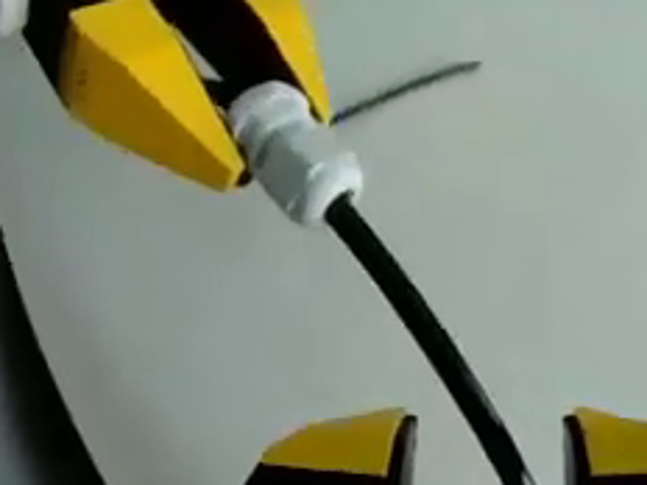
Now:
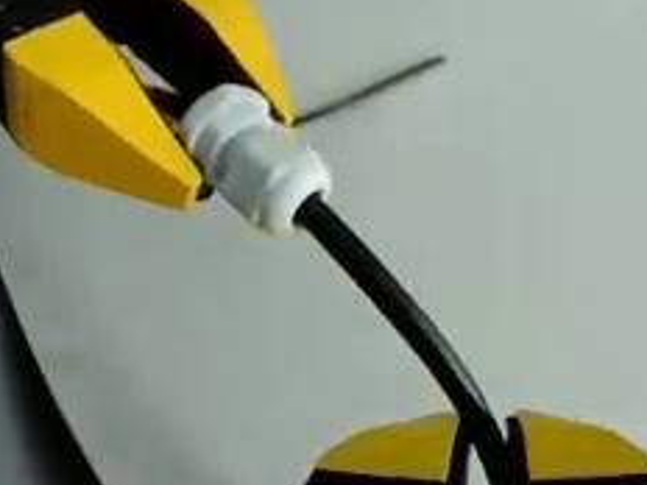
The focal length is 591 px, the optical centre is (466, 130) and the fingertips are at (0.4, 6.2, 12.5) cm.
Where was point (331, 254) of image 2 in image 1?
[352, 251]
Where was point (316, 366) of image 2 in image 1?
[305, 354]
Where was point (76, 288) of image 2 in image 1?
[77, 253]
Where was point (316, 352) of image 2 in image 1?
[307, 340]
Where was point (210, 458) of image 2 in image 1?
[194, 435]
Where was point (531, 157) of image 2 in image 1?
[529, 182]
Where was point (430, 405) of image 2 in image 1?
[383, 403]
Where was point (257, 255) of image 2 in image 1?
[263, 239]
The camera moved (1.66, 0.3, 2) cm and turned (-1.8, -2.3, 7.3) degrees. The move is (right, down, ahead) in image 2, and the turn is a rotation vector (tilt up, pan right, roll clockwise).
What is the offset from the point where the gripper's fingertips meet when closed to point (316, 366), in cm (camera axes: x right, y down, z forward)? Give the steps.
In image 1: (305, 354)
Lens distortion: large, but it mostly cancels out here
Without the rotation = (305, 354) rotated by (1.8, 2.3, -7.3) degrees = (360, 348)
Parallax in x = 360 - 316 = 44 px
Pixels from centre = 360 - 466 = -106 px
Depth = (focal length · move right - pixels from centre · move ahead) / parallax = (591 · 1.66 - (-106) · 2) / 44 = (981.06 - (-212)) / 44 = 1193.06 / 44 = 27.1 cm
Right of the camera ≈ -7.5 cm
Down from the camera ≈ 11.7 cm
Offset = (right, down, depth) - fingertips = (-7.5, 11.7, 27.1) - (0.4, 6.2, 12.5) = (-7.9, 5.5, 14.6) cm
Between the fingers? no
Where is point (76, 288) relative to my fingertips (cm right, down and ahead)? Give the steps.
In image 1: (77, 253)
Lens distortion: too large to triangulate
Estimated depth ≈ 27.1 cm
Right of the camera ≈ -21.9 cm
Down from the camera ≈ 8.9 cm
Offset = (right, down, depth) - fingertips = (-21.9, 8.9, 27.1) - (0.4, 6.2, 12.5) = (-22.3, 2.7, 14.6) cm
Between the fingers? no
